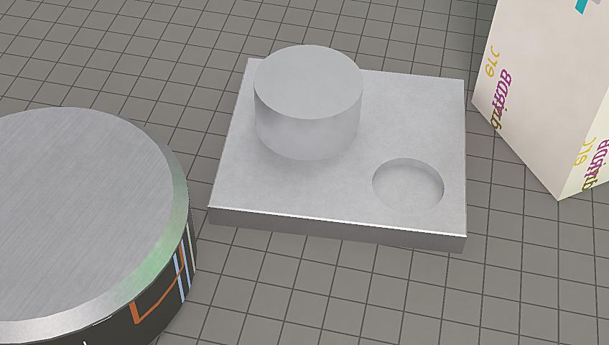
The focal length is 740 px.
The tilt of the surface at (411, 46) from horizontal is 0 degrees.
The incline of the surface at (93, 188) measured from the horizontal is 0 degrees.
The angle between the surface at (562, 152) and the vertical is 0 degrees.
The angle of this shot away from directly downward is 41 degrees.
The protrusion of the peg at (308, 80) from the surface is 2.0 centimeters.
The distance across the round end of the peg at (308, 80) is 3.8 centimeters.
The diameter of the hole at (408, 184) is 2.4 centimeters.
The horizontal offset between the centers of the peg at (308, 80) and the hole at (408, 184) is 4.5 centimeters.
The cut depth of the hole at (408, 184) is 0.4 centimeters.
